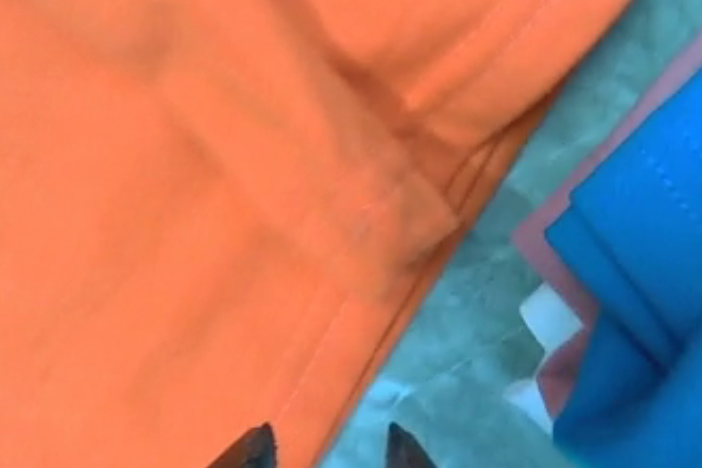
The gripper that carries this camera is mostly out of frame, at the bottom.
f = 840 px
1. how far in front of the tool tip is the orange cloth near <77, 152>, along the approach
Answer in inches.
Still 2.3 in.
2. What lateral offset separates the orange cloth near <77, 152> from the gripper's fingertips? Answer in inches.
I'd say 2.1 in left.
